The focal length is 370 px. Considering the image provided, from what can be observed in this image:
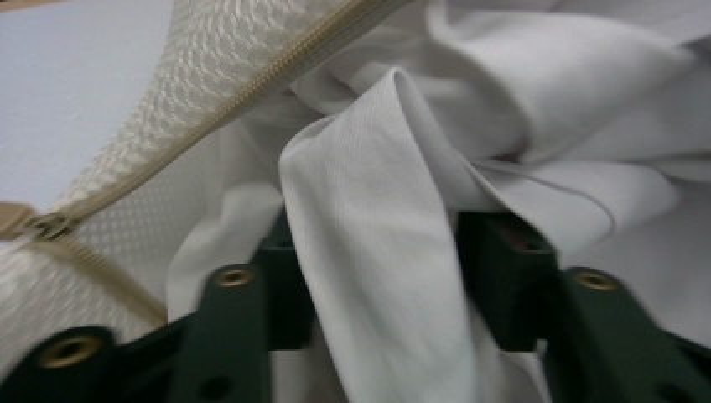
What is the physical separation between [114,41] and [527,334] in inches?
12.54

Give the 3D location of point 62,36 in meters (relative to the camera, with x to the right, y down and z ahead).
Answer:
(-0.214, -0.121, 0.263)

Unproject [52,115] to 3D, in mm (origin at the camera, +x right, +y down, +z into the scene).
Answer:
(-172, -49, 205)

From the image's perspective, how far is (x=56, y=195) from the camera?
0.168 m

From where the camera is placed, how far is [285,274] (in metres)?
0.075

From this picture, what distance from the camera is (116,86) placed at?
22.7 centimetres

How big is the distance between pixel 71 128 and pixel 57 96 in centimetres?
3.6

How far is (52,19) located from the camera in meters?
0.280

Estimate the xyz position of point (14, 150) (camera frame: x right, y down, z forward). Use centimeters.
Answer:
(-17.5, -2.6, 18.6)

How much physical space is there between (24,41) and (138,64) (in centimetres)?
9.1

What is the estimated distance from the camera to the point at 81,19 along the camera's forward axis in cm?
28.3

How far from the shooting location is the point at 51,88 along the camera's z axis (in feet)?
0.727

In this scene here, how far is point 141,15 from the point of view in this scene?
0.955 ft

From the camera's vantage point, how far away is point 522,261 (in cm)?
6.9

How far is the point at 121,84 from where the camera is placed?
228 mm

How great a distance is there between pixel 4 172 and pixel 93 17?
175 mm

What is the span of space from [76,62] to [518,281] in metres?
0.298
